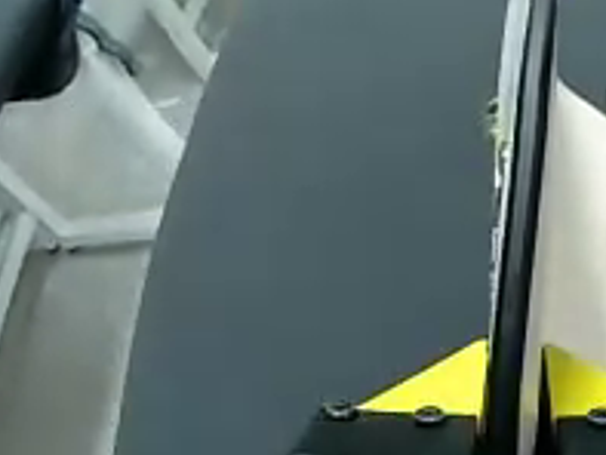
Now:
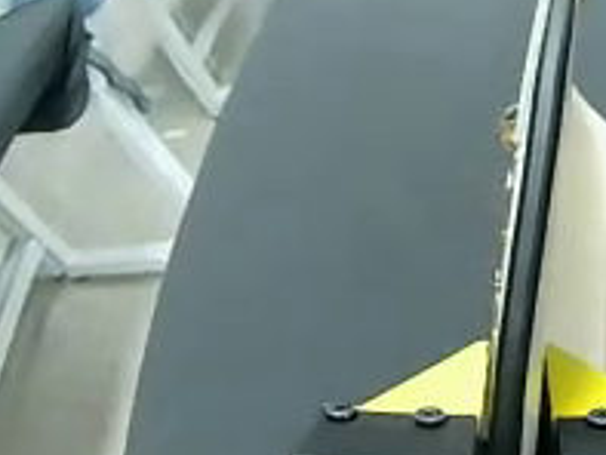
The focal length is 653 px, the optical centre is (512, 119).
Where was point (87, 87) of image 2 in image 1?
[77, 52]
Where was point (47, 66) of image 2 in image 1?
[35, 32]
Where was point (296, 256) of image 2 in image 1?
[293, 207]
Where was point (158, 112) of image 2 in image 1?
[149, 78]
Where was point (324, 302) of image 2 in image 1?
[323, 253]
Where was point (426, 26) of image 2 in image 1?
out of view
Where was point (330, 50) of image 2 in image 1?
out of view
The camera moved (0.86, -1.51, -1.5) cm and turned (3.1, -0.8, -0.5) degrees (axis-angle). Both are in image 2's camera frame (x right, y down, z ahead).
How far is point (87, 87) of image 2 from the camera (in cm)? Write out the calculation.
In image 1: (77, 52)
Lens distortion: too large to triangulate
Depth ≈ 97.1 cm
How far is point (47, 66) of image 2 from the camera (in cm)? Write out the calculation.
In image 1: (35, 32)
Lens distortion: too large to triangulate
Depth ≈ 84.7 cm
